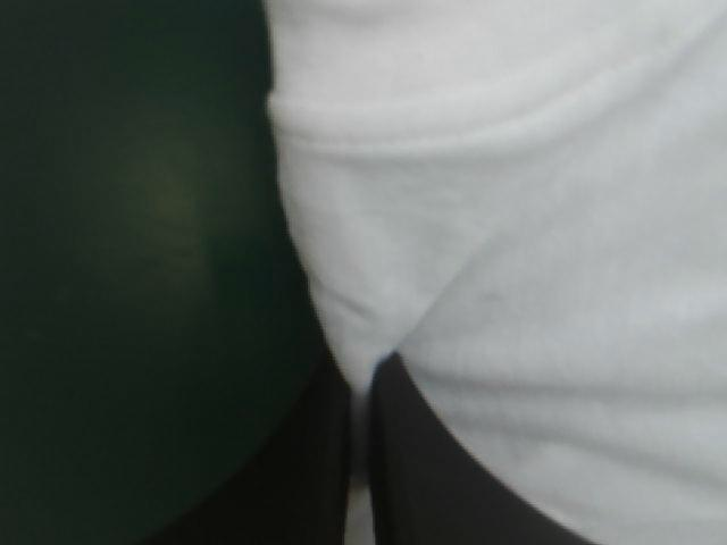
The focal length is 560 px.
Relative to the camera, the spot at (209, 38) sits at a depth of 0.101 m.
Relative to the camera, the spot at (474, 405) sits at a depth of 0.122 m.
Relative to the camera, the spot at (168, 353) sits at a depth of 0.124 m.
